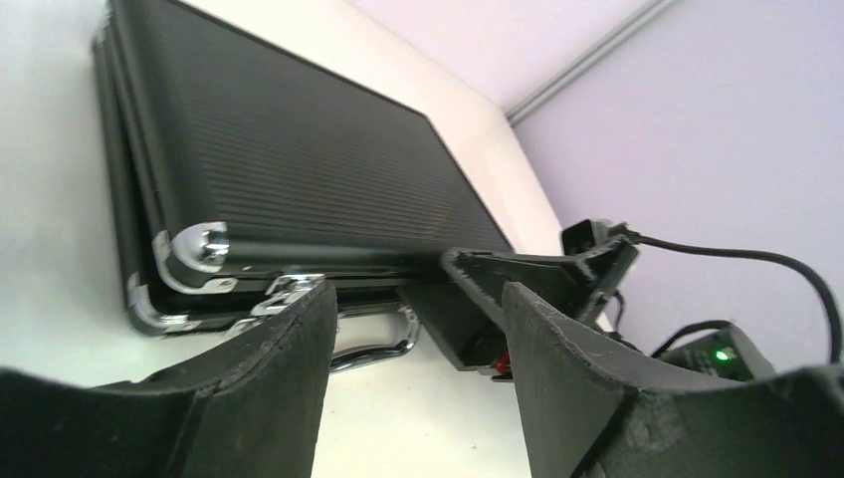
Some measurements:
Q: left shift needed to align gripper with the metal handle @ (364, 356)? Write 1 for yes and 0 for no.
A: 1
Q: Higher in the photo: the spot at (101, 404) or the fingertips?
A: the fingertips
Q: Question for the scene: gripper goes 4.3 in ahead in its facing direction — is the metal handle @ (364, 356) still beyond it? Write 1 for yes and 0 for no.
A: 0
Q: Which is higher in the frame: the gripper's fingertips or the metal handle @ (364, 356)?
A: the gripper's fingertips
